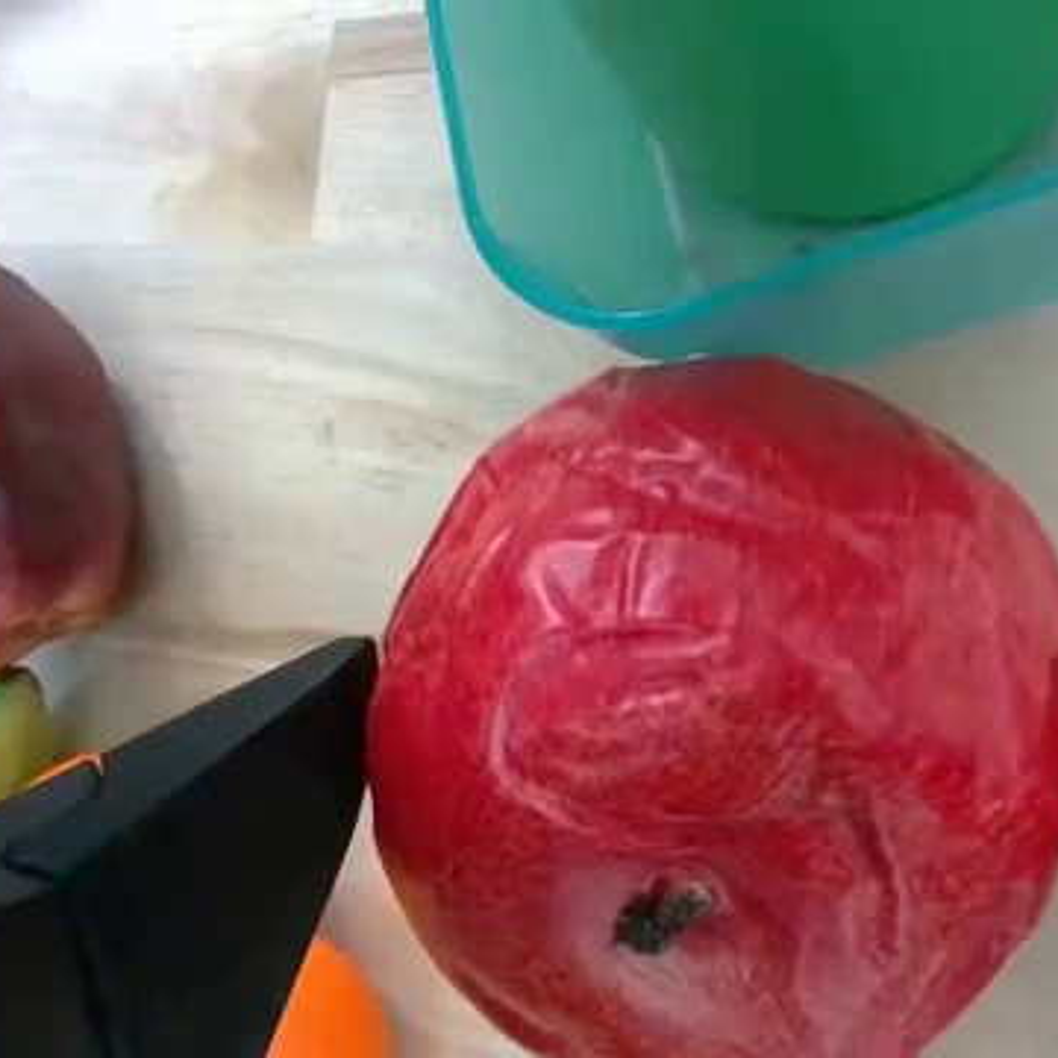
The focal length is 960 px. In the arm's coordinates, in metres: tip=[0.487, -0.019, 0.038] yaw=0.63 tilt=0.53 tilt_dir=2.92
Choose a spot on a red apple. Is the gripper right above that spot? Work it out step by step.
Red apple: pixel (724, 706)
Spot straight below the gripper: (751, 690)
Offset right in the picture ~ 0.007 m, after correcting for the viewing angle (in raw pixels, the point is left of the landing spot)
Offset up in the picture ~ 0.003 m
Picture right, in the arm's axes = (cos(yaw), sin(yaw)) = (cos(0.63), sin(0.63)) = (0.808, 0.589)
Picture up, in the arm's axes = (-sin(yaw), cos(yaw)) = (-0.589, 0.808)
Move = offset right * picture right + offset up * picture up = 0.007 * (0.808, 0.589) + 0.003 * (-0.589, 0.808) = (0.004, 0.007) m
New position = tip + move = (0.487, -0.019) + (0.004, 0.007) = (0.491, -0.012) m
Length of the move = sqrt(0.004**2 + 0.007**2) = 0.008 m
Lined up (within 0.02 m)? 0.008 < 0.02, so yes
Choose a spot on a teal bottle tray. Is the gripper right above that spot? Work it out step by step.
Teal bottle tray: pixel (959, 218)
Spot straight below the gripper: (751, 690)
Offset right in the picture ~ 0.024 m
Offset up in the picture ~ 0.045 m
Picture right, in the arm's axes = (cos(yaw), sin(yaw)) = (cos(0.63), sin(0.63)) = (0.808, 0.589)
Picture up, in the arm's axes = (-sin(yaw), cos(yaw)) = (-0.589, 0.808)
Move = offset right * picture right + offset up * picture up = 0.024 * (0.808, 0.589) + 0.045 * (-0.589, 0.808) = (-0.007, 0.050) m
New position = tip + move = (0.487, -0.019) + (-0.007, 0.050) = (0.480, 0.031) m
Length of the move = sqrt((-0.007)**2 + 0.050**2) = 0.050 m
Lined up (within 0.02 m)? 0.050 >= 0.02, so no
